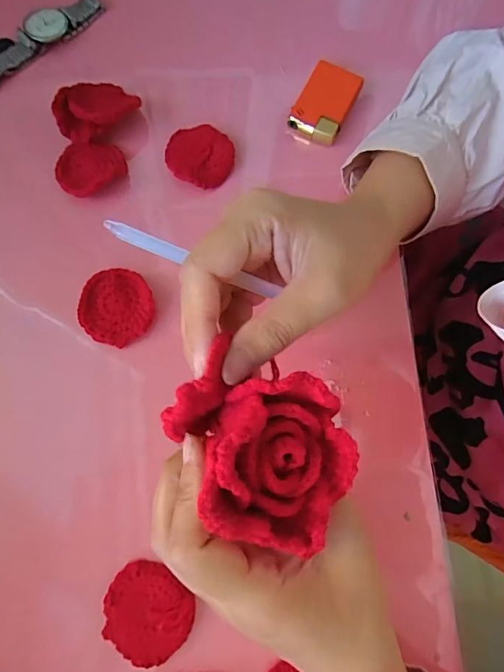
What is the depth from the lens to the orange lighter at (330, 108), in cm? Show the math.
Edge pixels: (342, 67), (305, 138)
Actual size across the line of sight ≈ 6.0 cm
Size in pixels = sqrt((342 - 305)^2 + (138 - 67)^2) = 80 px
Focal length ≈ 420 px
Distance from the camera = focal length * actual size / size in pixels = 420 * 6.0 / 80 = 31.5 cm
